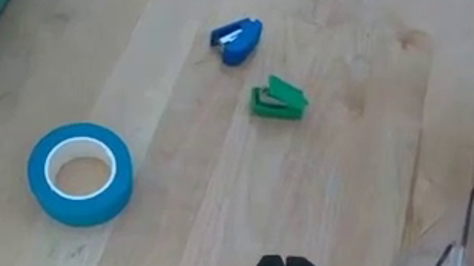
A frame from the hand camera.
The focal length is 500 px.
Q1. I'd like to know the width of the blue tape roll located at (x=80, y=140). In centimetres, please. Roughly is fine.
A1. Roughly 6 cm.

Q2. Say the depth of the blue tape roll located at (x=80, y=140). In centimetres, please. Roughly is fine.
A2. The blue tape roll located at (x=80, y=140) sits about 31 cm away.

